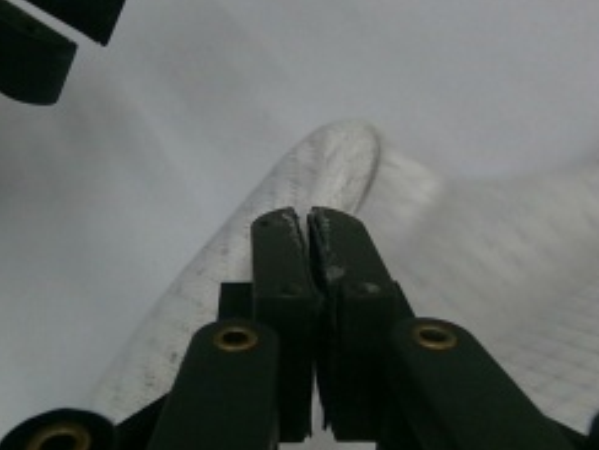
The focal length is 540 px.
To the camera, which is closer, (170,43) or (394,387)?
(394,387)

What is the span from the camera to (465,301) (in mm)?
175

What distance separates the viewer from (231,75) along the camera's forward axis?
253 mm

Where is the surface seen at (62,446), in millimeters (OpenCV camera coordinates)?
(-27, 25, 58)

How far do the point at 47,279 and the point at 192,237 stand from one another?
2.47 inches

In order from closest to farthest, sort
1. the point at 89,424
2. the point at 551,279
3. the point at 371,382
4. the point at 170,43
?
1. the point at 89,424
2. the point at 371,382
3. the point at 551,279
4. the point at 170,43

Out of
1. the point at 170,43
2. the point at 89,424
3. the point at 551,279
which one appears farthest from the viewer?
the point at 170,43

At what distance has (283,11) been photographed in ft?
0.89

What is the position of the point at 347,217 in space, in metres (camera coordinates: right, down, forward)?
(0.010, -0.001, 0.109)

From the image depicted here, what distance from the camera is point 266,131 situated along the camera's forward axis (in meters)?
0.23

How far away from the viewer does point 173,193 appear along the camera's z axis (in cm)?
22.3

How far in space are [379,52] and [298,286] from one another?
0.19 m

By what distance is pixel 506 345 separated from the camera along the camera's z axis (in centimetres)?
16.9

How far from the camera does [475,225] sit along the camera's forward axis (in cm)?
18.7

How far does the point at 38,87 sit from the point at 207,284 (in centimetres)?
7.8

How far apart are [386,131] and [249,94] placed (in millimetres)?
67

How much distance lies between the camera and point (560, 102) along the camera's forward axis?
212 mm

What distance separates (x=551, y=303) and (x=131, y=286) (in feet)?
0.49

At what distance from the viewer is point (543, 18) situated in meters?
0.23

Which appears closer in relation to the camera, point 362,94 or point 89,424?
point 89,424

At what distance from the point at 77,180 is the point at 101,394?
0.340ft

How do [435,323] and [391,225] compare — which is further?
[391,225]

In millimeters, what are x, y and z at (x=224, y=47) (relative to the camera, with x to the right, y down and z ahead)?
(-37, -87, 264)
